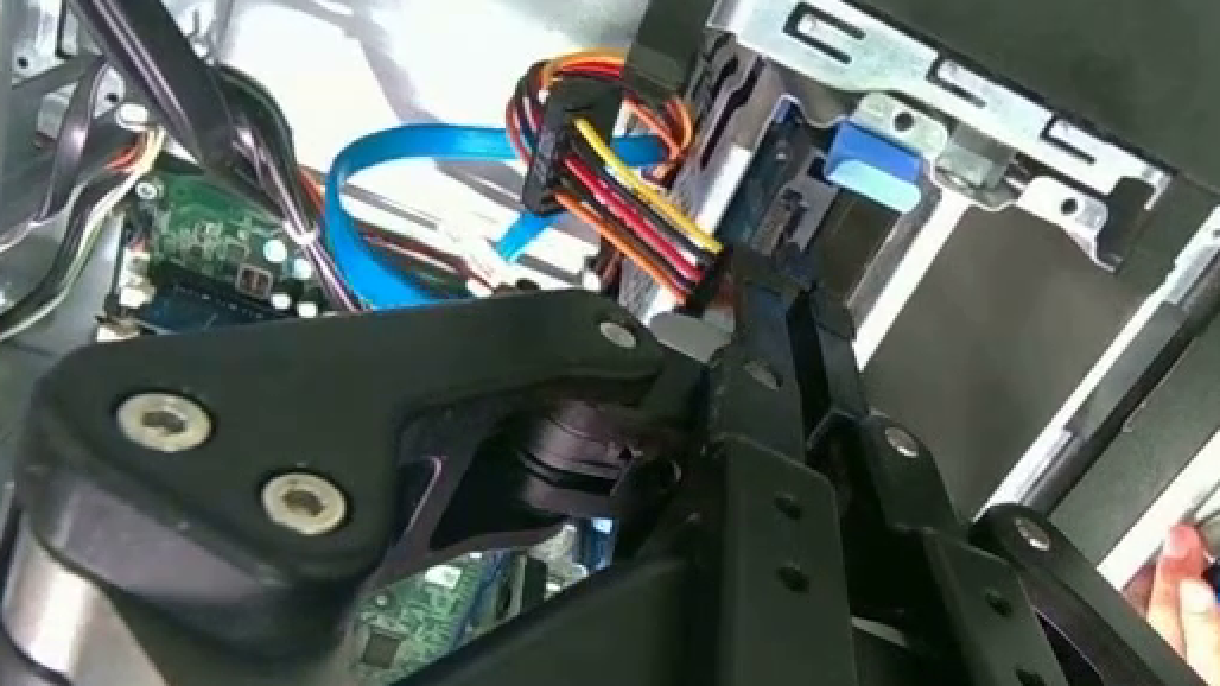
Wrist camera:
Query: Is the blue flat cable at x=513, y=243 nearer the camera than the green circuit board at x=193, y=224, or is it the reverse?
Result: The blue flat cable.
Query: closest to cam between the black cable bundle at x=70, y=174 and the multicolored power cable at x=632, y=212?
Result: The multicolored power cable.
